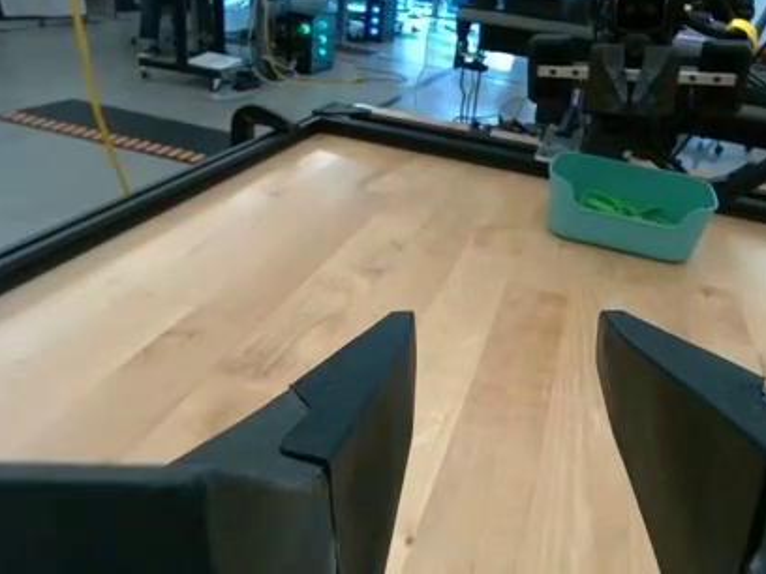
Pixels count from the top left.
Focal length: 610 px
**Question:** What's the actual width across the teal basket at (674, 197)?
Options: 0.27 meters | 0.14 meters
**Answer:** 0.14 meters

